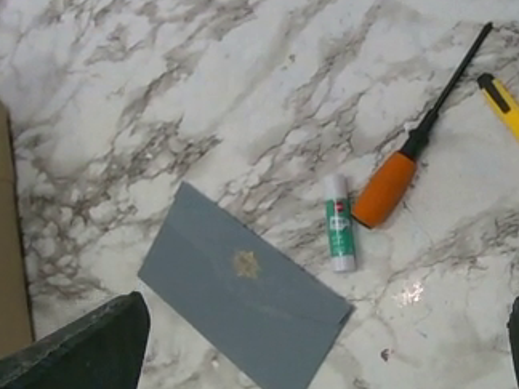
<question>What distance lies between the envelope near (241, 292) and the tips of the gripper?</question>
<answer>From the fingertips, the distance to the envelope near (241, 292) comes to 43.9 cm.</answer>
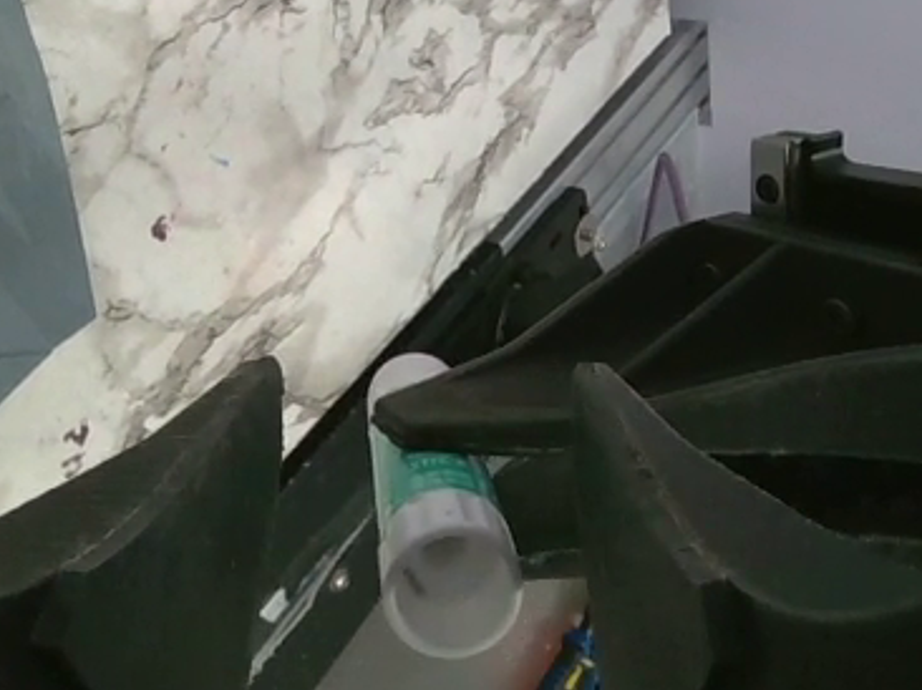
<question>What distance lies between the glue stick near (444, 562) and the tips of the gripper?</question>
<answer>From the fingertips, the distance to the glue stick near (444, 562) comes to 2.6 cm.</answer>
